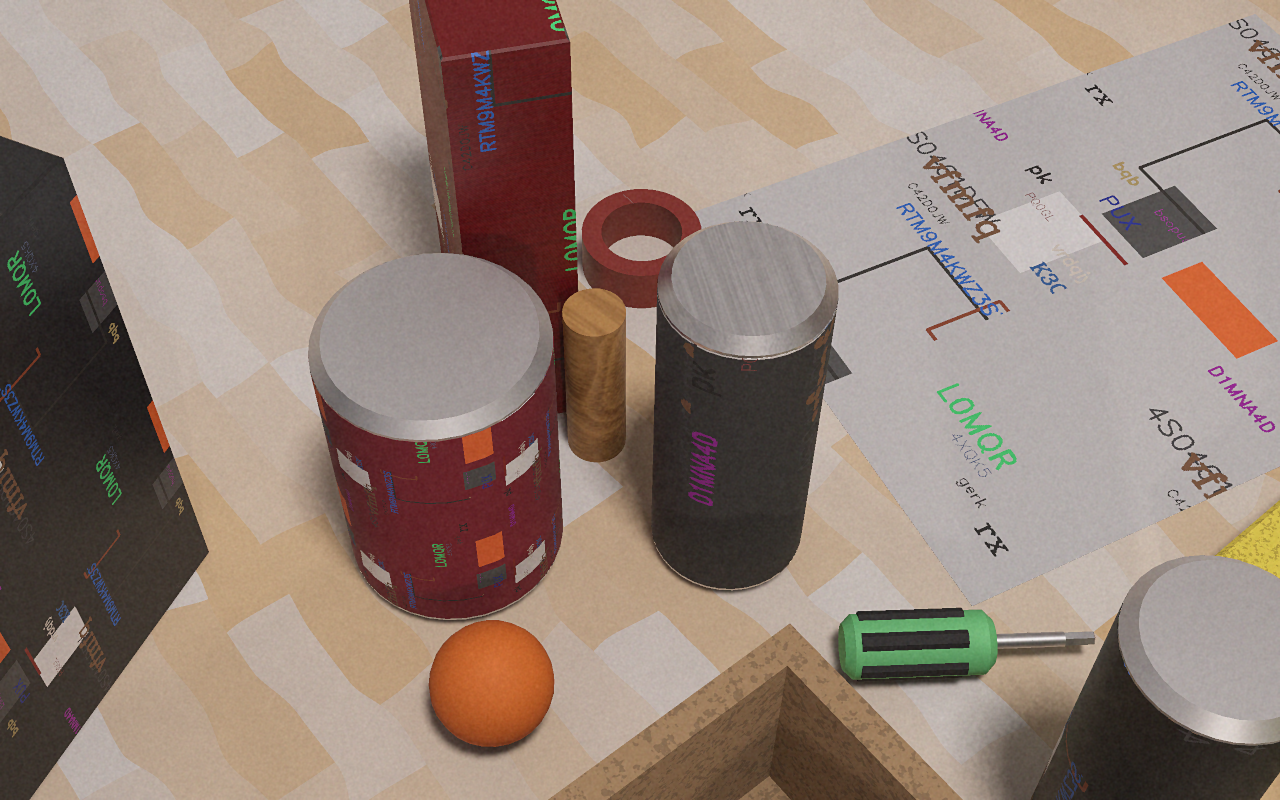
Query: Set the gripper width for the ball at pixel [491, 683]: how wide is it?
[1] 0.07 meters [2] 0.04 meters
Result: 2
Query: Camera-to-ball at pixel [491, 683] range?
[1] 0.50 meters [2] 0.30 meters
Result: 1
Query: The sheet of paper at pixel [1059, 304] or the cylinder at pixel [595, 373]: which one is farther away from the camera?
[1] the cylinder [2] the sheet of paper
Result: 2
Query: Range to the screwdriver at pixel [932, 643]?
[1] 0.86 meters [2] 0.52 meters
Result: 2
